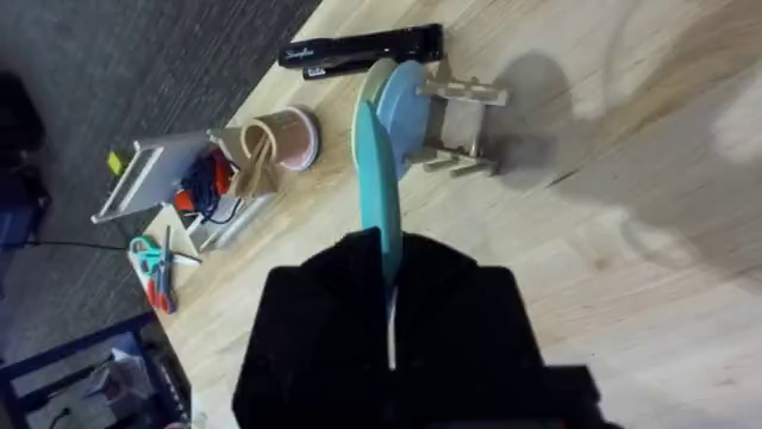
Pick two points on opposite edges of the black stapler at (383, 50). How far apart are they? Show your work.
Real size: about 18.1 cm
Opposite edges: (278, 63), (443, 43)
Size in the image = sqrt((443 - 278)^2 + (63 - 43)^2) = 166 px
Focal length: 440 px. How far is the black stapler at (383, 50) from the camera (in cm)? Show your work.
Distance from the camera = focal length * real size / size in the image = 440 * 18.1 / 166 = 48.0 cm
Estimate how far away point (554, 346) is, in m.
0.432
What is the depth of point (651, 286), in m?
0.374
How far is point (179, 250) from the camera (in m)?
0.782
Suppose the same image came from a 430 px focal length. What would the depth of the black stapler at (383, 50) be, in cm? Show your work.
Distance from the camera = focal length * real size / size in the image = 430 * 18.1 / 166 = 46.9 cm
